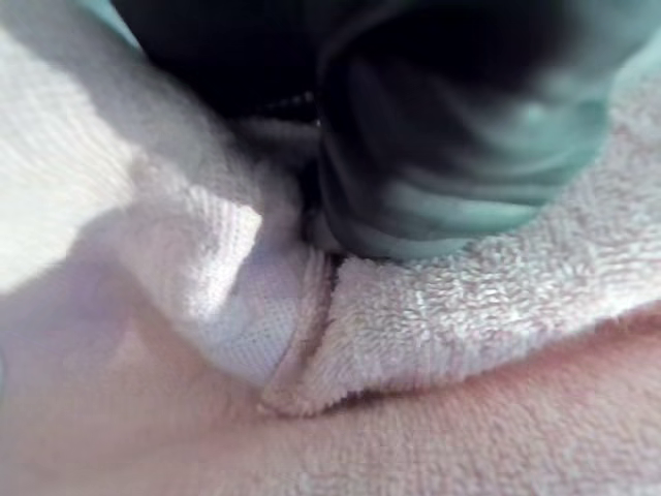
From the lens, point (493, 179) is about 6.3 centimetres away.
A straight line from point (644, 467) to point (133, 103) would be 14.2 centimetres long.
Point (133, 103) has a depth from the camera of 8.1 centimetres.
